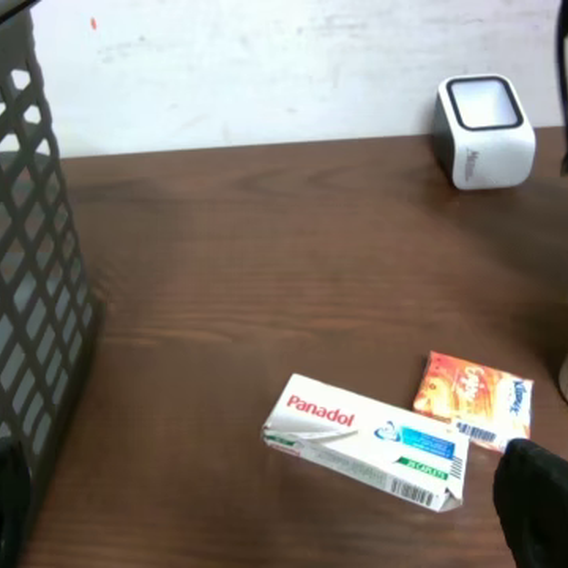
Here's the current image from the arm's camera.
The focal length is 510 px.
Reading the photo right to left like a line of Arabic text, do you come to the white cube scanner after or before the photo's centre?
=> before
Is the horizontal gap from the white cube scanner to the left edge bigger than half the image width?
=> yes
